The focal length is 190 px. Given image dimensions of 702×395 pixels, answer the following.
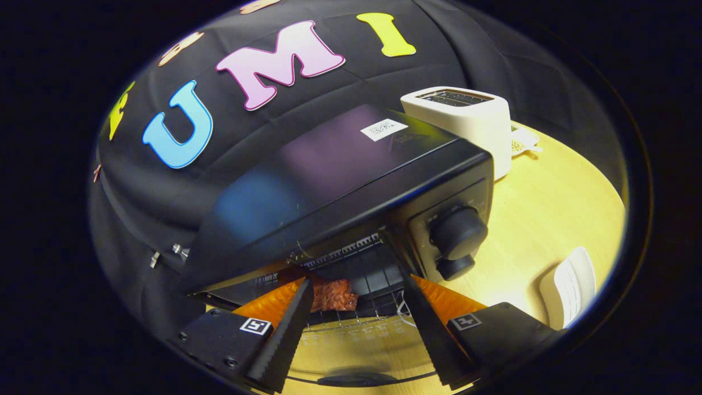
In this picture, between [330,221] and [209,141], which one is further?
[209,141]

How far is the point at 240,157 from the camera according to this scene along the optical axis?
1.737ft

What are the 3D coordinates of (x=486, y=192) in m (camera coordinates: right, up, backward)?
(0.080, 0.005, -0.089)

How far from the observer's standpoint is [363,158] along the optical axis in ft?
0.38

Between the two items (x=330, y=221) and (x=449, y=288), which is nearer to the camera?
(x=330, y=221)

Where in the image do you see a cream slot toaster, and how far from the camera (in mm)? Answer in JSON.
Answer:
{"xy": [469, 124], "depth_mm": 184}

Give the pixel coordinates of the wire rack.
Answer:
[351,261]

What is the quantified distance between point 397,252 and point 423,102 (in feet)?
0.93

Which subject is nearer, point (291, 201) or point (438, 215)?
point (438, 215)

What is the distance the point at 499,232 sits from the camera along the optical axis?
192 mm

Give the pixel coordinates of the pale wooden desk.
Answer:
[554,204]

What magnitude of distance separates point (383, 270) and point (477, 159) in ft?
0.68

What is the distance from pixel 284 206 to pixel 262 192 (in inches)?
2.08

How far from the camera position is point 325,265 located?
0.935 ft

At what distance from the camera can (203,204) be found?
0.55 m

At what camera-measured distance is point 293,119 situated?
1.701 feet

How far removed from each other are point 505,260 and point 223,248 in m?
0.31

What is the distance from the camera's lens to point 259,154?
0.55 metres

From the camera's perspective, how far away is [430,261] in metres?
0.12

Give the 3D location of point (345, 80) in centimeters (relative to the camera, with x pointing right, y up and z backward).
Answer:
(-1.9, 43.4, -48.2)

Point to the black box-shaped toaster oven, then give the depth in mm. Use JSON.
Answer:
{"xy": [339, 181], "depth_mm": 108}
